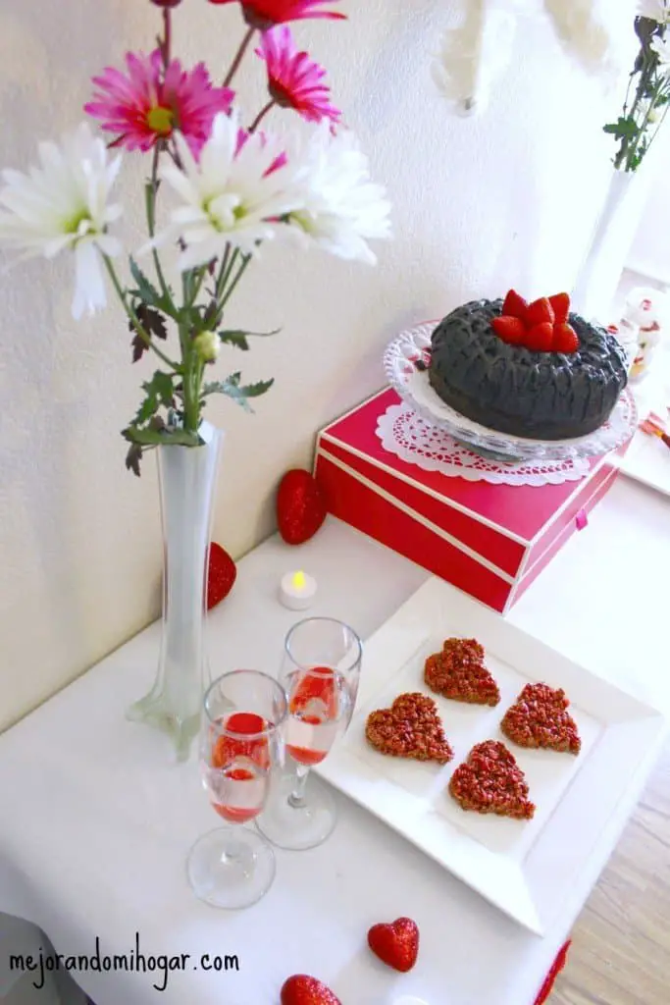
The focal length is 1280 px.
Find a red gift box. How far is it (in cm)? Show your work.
Location: (450, 508)
Opposite edges: (315, 466), (561, 545)
Size in pixels = √((561 - 315)² + (545 - 466)²) = 258 px
Actual size ≈ 32.6 cm
Distance from the camera = focal length × actual size / size in pixels = 1280 × 32.6 / 258 = 161.7 cm
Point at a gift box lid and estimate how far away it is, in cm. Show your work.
Location: (457, 491)
Opposite edges: (331, 424), (553, 518)
Size in pixels = √((553 - 331)² + (518 - 424)²) = 241 px
Actual size ≈ 30.2 cm
Distance from the camera = focal length × actual size / size in pixels = 1280 × 30.2 / 241 = 160.4 cm
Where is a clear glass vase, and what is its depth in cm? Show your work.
Location: (181, 588)
Opposite edges: (179, 760), (206, 422)
Size in pixels = √((206 - 179)² + (760 - 422)²) = 339 px
Actual size ≈ 34.6 cm
Distance from the camera = focal length × actual size / size in pixels = 1280 × 34.6 / 339 = 130.6 cm
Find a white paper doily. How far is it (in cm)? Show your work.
Location: (460, 458)
Opposite edges: (376, 430), (577, 480)
Size in pixels = √((577 - 376)² + (480 - 430)²) = 207 px
Actual size ≈ 26.7 cm
Distance from the camera = focal length × actual size / size in pixels = 1280 × 26.7 / 207 = 165.1 cm
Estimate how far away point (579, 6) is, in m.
1.450
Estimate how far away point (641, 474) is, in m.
1.888
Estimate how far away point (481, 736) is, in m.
1.459
